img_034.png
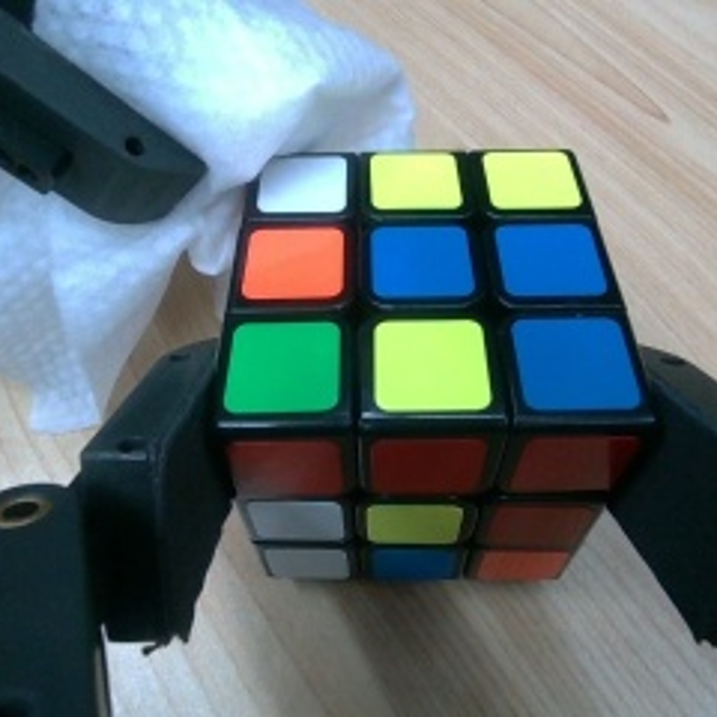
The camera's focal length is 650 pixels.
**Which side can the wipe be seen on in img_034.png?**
left

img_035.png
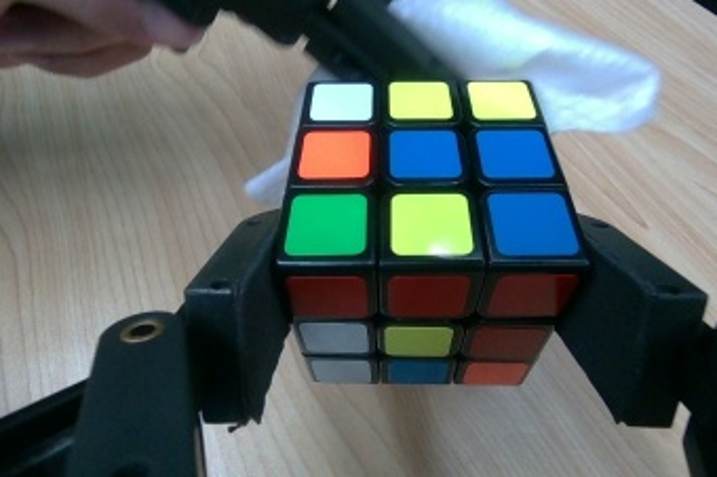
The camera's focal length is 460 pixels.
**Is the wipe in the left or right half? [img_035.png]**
right

